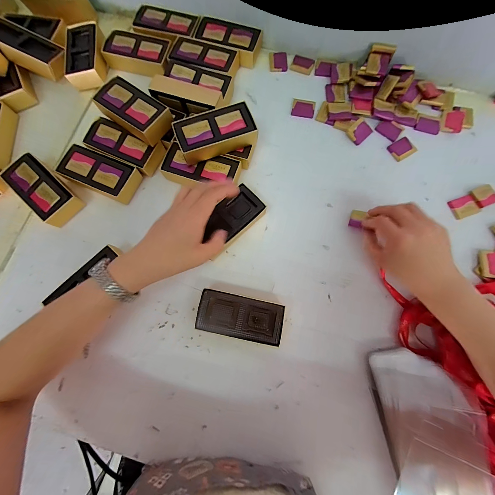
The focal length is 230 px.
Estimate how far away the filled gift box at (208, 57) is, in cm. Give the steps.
Edges: (172, 46), (239, 66)
True span ≈ 12.5 cm
Apparent span = √((239 − 172)² + (66 − 46)²) = 70 px
Depth = focal length × true span / apparent span = 230 × 12.5 / 70 = 41.1 cm
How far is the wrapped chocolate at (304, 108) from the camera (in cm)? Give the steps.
Edges: (291, 107), (314, 111)
True span ≈ 4.1 cm
Apparent span = √((314 − 291)² + (111 − 107)²) = 23 px
Depth = focal length × true span / apparent span = 230 × 4.1 / 23 = 41.0 cm
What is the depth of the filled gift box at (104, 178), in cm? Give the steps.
Edges: (63, 157), (137, 189)
True span ≈ 12.8 cm
Apparent span = √((137 − 63)² + (189 − 157)²) = 81 px
Depth = focal length × true span / apparent span = 230 × 12.8 / 81 = 36.3 cm
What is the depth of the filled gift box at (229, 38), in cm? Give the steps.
Edges: (196, 30), (259, 51)
True span ≈ 12.3 cm
Apparent span = √((259 − 196)² + (51 − 30)²) = 66 px
Depth = focal length × true span / apparent span = 230 × 12.3 / 66 = 42.9 cm
